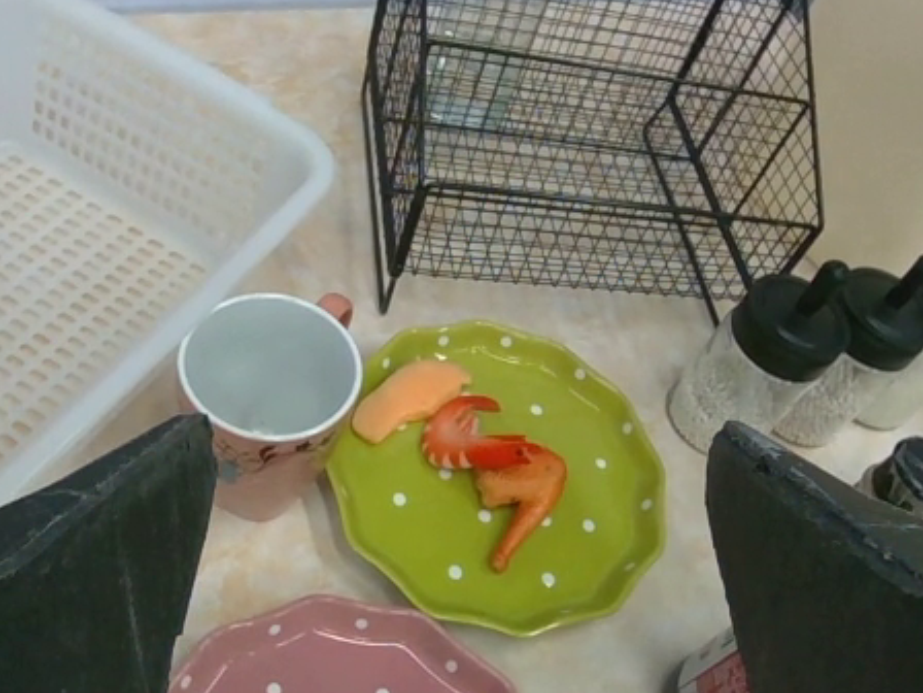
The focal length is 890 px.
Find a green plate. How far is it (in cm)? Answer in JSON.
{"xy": [421, 529], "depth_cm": 47.2}
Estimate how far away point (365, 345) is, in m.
0.548
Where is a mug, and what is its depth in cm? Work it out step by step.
Pixel: (270, 364)
Edges: (256, 295), (294, 502)
Size in pixels = √((294 - 256)² + (502 - 295)²) = 210 px
True size ≈ 10.3 cm
Depth = focal length × true size / size in pixels = 890 × 10.3 / 210 = 43.7 cm
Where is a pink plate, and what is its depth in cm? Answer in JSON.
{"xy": [336, 673], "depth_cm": 41.4}
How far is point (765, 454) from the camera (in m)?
0.122
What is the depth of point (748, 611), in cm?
12.6
